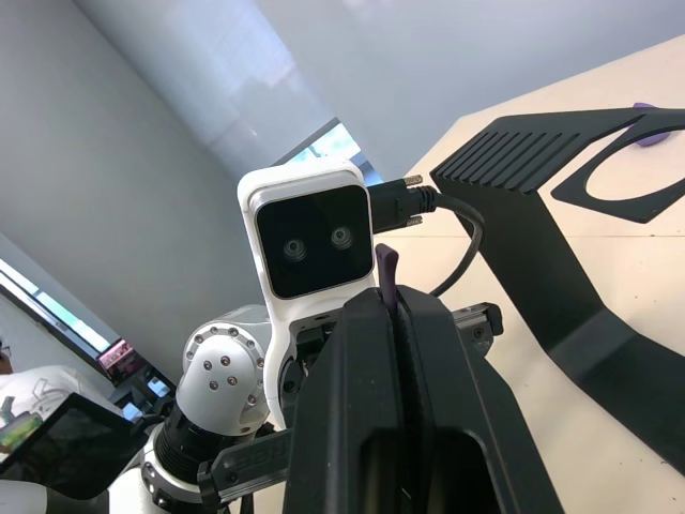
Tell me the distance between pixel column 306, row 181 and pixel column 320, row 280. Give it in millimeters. I'd say 38 mm.
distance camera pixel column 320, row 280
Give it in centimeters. I'd say 15.9 cm.
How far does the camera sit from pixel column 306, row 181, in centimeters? Estimated at 14.5 cm.
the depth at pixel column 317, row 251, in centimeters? Depth: 15.3 cm.
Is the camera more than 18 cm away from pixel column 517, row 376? Yes
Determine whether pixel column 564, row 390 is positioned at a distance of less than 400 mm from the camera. Yes
